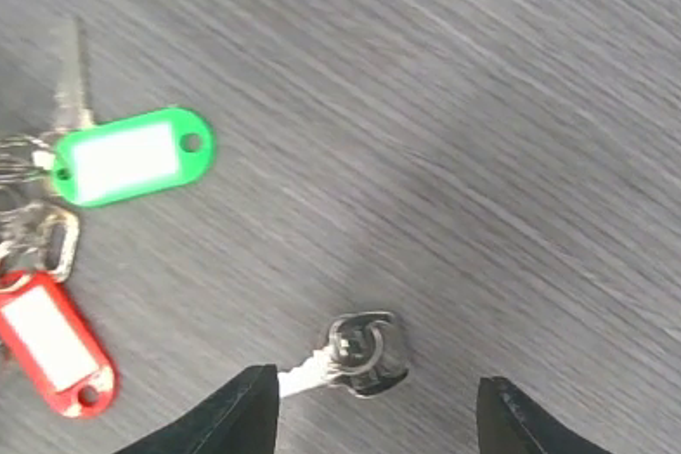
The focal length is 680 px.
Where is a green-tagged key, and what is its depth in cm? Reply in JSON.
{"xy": [146, 155], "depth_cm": 19.7}
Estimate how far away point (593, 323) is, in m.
0.19
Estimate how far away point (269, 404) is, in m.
0.15
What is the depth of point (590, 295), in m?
0.19
